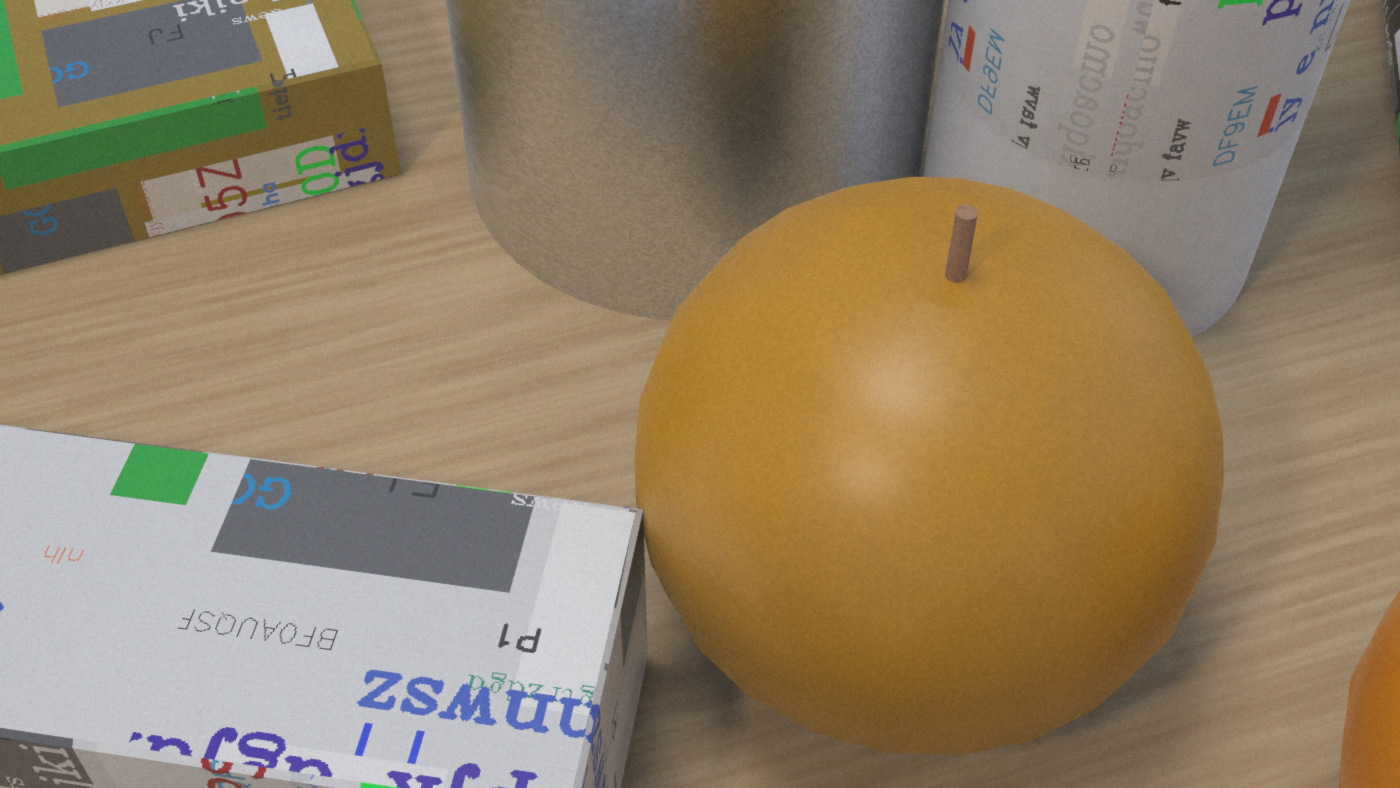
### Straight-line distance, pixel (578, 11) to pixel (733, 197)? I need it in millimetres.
41 mm.

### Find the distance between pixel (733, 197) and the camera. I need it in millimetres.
263 mm.

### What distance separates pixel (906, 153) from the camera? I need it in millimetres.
282 mm.

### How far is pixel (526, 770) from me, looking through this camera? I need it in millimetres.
187 mm.

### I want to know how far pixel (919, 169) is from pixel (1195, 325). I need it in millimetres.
58 mm.

